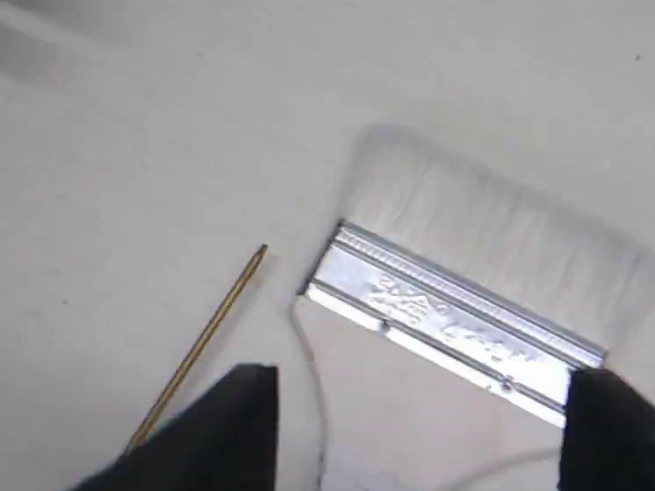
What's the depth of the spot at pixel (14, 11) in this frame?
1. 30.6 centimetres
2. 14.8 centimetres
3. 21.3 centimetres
1
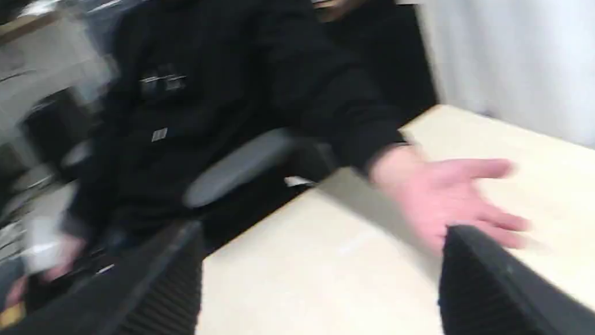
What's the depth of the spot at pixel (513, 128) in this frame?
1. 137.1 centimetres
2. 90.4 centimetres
2
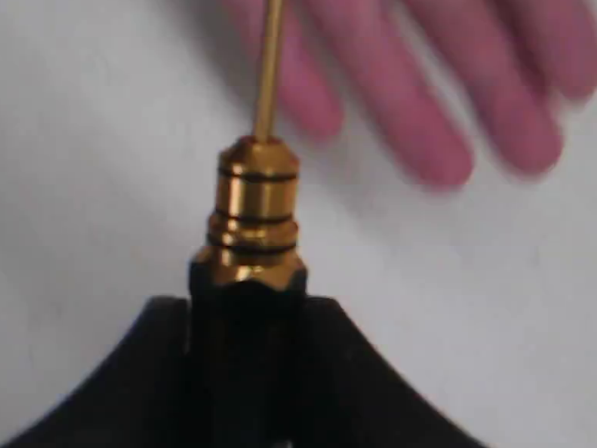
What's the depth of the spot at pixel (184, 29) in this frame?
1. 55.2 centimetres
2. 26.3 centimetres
2
